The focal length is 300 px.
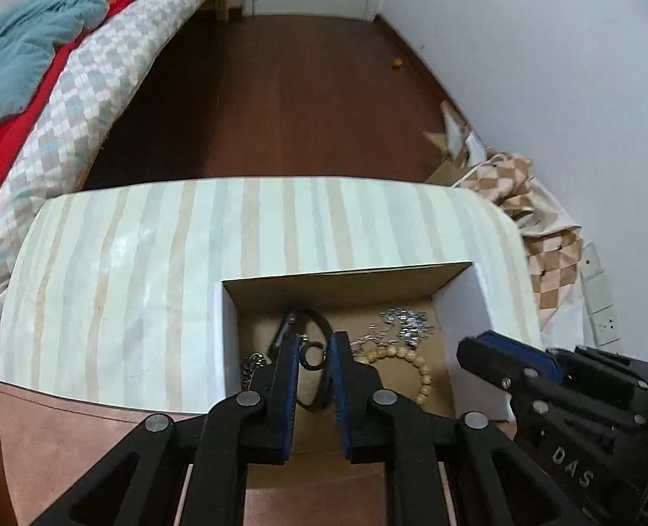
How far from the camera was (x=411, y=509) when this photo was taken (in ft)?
0.133

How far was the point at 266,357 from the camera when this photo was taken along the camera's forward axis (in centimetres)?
21.2

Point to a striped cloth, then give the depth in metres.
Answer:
(164,273), 0.229 metres

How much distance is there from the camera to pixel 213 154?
33.49 inches

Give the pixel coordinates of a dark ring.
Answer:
[312,357]

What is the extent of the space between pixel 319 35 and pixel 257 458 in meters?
1.874

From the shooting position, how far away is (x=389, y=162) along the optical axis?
3.085ft

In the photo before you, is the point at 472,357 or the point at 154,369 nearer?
the point at 472,357

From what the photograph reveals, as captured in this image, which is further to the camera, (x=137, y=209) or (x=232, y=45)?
(x=232, y=45)

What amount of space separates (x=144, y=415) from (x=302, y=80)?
4.189 ft

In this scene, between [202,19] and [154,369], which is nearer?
[154,369]

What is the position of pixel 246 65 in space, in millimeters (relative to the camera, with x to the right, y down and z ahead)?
(-343, -903, 1110)

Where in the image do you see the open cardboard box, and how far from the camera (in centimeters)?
(349, 280), 18.7 centimeters

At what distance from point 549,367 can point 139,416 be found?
272 mm

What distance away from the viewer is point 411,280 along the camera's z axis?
0.673ft

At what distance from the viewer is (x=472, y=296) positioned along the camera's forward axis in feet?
0.644

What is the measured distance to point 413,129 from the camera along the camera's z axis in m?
1.045

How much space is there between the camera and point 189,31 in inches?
49.95

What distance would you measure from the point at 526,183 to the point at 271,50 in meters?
1.305

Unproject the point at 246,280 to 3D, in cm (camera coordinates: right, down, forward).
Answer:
(-4.5, 1.0, 16.7)
